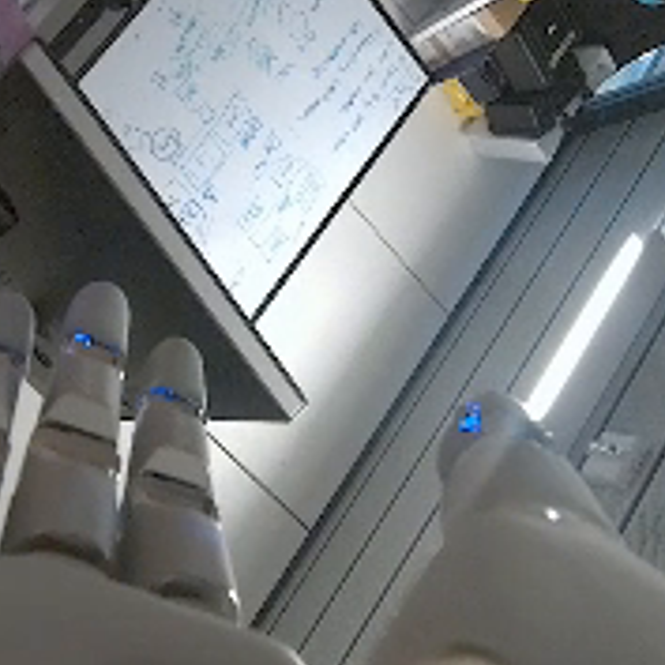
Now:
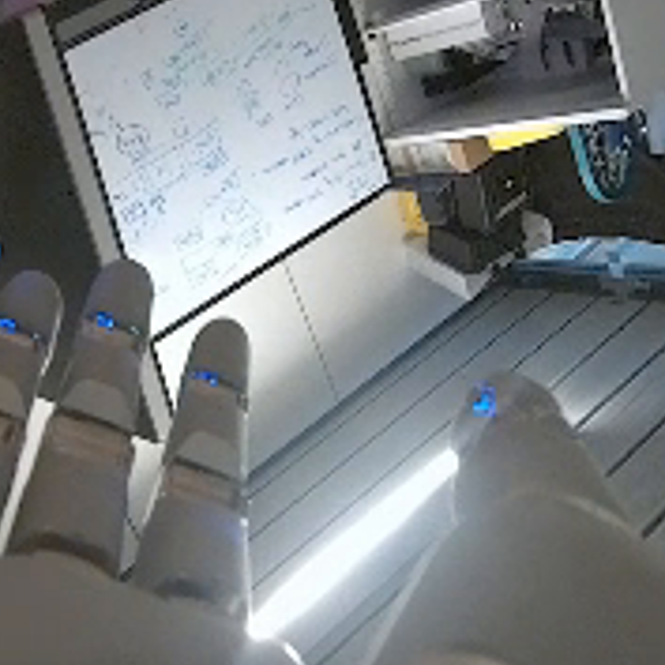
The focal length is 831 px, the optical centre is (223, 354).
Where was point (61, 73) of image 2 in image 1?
[80, 102]
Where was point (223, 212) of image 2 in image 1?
[273, 177]
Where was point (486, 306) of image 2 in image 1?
[568, 160]
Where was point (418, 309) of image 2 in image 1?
[500, 191]
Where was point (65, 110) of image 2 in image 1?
[95, 136]
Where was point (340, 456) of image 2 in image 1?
[468, 367]
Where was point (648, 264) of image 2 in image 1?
out of view
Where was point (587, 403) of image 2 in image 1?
out of view
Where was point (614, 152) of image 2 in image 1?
out of view
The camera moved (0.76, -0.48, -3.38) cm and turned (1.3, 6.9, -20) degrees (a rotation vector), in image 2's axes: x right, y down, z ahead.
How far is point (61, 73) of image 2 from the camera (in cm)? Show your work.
In image 1: (80, 102)
Lens distortion: small, but non-square pixels can throw off triangulation
Depth: about 69.1 cm
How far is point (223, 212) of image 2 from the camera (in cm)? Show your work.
In image 1: (273, 177)
Lens distortion: small, but non-square pixels can throw off triangulation
Depth: about 244.1 cm
